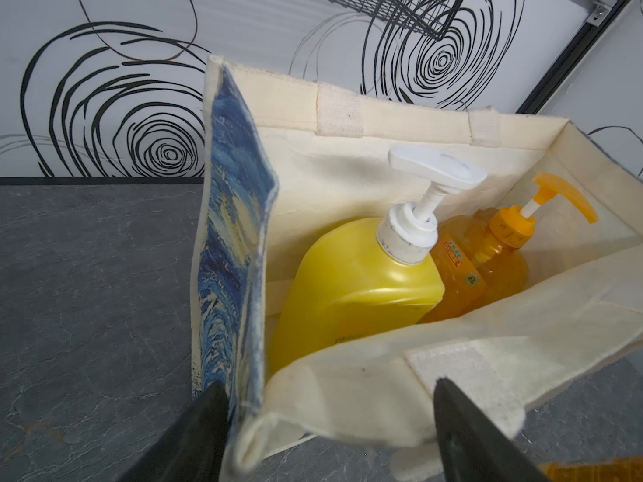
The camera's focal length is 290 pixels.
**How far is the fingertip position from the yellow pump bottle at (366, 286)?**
9.5 cm.

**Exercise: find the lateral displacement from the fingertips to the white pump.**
4.7 cm right.

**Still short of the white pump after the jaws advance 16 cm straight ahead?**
No.

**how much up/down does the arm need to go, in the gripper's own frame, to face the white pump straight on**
0.3 cm up.

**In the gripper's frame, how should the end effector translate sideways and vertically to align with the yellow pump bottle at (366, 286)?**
2.3 cm right, 3.0 cm down.

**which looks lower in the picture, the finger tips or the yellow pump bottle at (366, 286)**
The finger tips.

